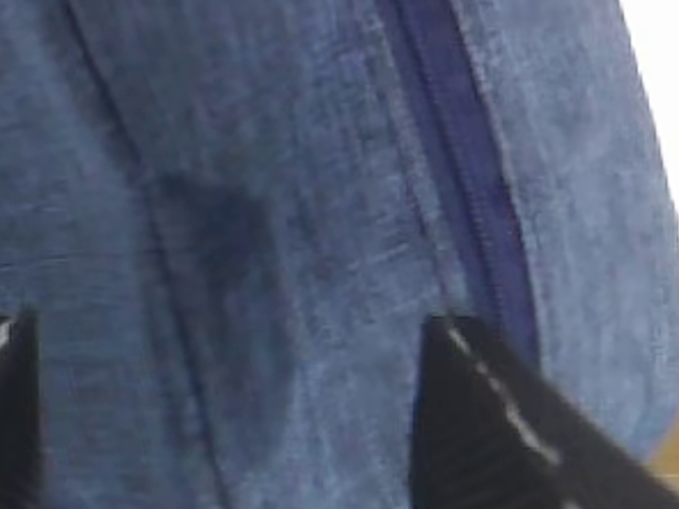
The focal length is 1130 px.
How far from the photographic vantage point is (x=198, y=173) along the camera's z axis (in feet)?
0.390

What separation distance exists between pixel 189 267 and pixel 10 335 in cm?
2.1

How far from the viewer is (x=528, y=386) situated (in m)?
0.104

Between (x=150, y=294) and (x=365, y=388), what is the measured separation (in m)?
0.030

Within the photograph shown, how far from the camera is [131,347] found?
4.88 inches

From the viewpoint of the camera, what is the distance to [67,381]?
13.2 centimetres

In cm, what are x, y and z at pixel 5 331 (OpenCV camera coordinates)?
(-3.3, 0.8, 10.9)

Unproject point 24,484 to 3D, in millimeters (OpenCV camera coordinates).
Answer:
(-31, 22, 111)

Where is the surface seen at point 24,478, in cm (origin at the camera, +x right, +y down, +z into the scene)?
(-3.1, 2.2, 11.1)

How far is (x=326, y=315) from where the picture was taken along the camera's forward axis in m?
0.131

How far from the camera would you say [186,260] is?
120 mm

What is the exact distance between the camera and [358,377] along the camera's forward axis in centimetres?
13.6

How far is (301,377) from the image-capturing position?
0.429 ft

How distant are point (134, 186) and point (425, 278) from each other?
38mm

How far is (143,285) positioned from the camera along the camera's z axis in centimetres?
12.0
